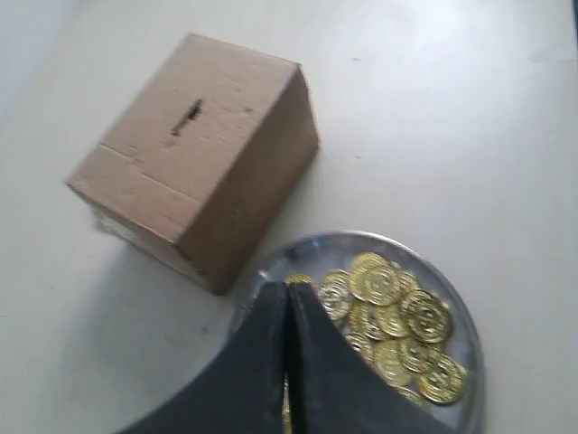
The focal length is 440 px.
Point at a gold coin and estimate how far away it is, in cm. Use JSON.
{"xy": [442, 386], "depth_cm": 33.2}
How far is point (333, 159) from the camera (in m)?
0.463
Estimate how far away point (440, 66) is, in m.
0.492
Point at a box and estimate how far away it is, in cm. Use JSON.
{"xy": [190, 178], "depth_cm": 35.3}
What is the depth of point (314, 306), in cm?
10.0
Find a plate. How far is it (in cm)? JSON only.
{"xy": [318, 253], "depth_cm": 40.6}
